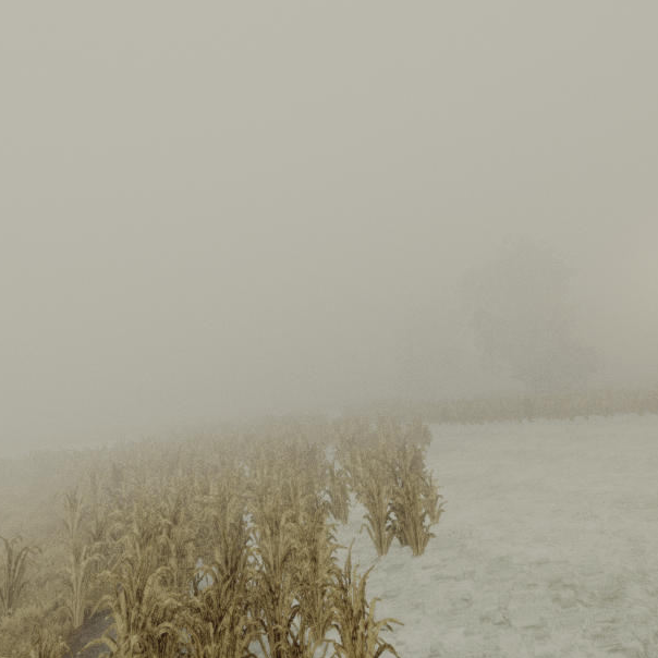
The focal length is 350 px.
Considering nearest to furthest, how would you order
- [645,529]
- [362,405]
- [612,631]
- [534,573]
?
[612,631] → [534,573] → [645,529] → [362,405]

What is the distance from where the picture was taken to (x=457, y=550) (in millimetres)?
8041

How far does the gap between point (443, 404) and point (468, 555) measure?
23.1 m

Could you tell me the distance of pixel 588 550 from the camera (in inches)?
298

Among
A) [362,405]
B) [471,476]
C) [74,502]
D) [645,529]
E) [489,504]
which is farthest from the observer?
[362,405]

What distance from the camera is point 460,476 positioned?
13.9 metres

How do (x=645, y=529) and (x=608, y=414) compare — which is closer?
(x=645, y=529)

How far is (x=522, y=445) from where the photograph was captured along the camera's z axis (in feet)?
60.3

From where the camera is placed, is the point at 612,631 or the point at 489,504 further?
the point at 489,504

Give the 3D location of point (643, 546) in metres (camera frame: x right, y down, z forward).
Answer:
(6.77, 4.70, 7.57)

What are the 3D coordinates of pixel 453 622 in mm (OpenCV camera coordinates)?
(2025, 4779, 5670)

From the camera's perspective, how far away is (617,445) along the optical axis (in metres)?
16.4

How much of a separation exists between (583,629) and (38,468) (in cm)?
2612

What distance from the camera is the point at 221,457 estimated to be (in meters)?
14.9

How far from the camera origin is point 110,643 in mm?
3787

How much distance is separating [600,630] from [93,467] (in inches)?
762

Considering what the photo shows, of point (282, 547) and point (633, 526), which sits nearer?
point (282, 547)

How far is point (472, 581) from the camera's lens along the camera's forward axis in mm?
6802

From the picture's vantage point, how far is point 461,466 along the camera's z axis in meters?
15.3

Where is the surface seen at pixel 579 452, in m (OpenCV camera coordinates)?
(11.22, 5.58, 15.74)
